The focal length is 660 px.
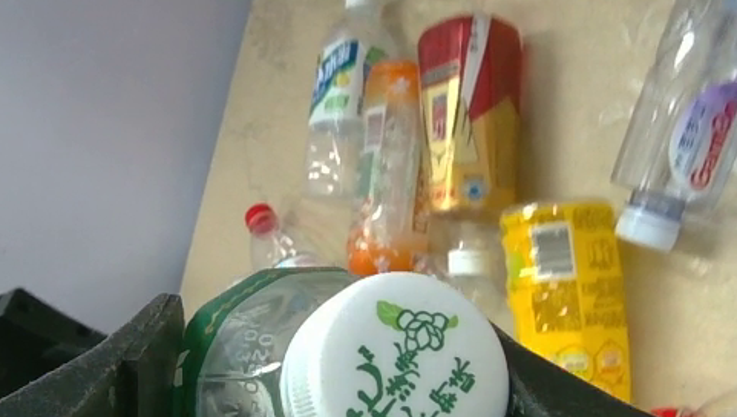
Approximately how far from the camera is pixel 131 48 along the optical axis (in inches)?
31.36

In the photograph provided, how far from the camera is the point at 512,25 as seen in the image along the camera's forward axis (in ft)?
1.601

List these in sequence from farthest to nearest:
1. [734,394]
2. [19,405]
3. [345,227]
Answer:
[345,227], [734,394], [19,405]

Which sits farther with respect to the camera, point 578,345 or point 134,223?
point 134,223

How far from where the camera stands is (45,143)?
759 mm

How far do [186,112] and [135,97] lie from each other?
70 mm

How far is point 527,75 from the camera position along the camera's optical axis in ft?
1.652

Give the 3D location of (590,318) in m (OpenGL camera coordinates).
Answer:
(0.123, -0.062, -0.378)

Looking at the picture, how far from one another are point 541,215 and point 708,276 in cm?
9.9

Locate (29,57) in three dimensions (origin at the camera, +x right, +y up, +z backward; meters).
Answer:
(-0.386, 0.172, -0.729)

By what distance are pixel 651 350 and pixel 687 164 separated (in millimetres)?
117

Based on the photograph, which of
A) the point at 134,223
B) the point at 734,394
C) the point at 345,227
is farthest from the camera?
the point at 134,223

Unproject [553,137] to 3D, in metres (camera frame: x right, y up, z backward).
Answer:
(0.129, 0.049, -0.478)

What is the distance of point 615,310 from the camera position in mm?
384

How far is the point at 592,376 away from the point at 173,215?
64.2 cm

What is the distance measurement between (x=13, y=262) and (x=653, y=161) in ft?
2.338

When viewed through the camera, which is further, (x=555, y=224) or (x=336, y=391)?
(x=555, y=224)

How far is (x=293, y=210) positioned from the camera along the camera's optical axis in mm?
704

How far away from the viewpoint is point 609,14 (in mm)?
463

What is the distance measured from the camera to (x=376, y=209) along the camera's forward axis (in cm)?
51.7

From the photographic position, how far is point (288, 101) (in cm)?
74.4

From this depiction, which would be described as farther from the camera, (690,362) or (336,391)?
(690,362)

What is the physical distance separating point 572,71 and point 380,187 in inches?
6.30
